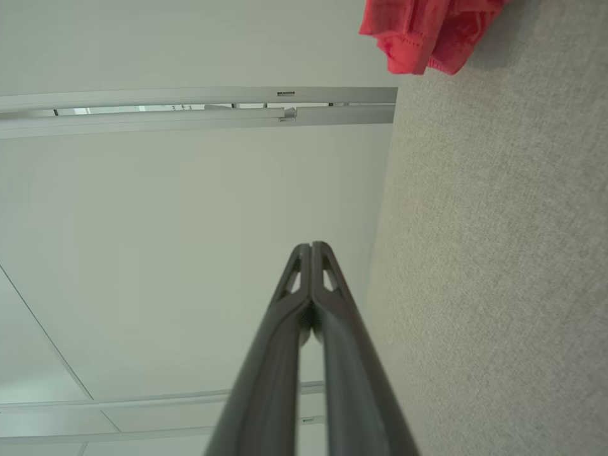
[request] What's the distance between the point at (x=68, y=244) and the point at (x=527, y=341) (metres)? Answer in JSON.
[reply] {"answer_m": 0.903}
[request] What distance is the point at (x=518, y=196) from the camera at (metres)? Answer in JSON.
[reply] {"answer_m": 0.172}
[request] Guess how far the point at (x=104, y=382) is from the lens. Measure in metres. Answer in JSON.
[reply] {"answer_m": 1.030}
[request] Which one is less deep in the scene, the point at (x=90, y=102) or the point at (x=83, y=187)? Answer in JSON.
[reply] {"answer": "point at (x=90, y=102)"}
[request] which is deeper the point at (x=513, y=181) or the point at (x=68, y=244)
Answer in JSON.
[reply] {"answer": "point at (x=68, y=244)"}
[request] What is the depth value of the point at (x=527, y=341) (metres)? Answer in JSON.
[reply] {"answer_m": 0.171}
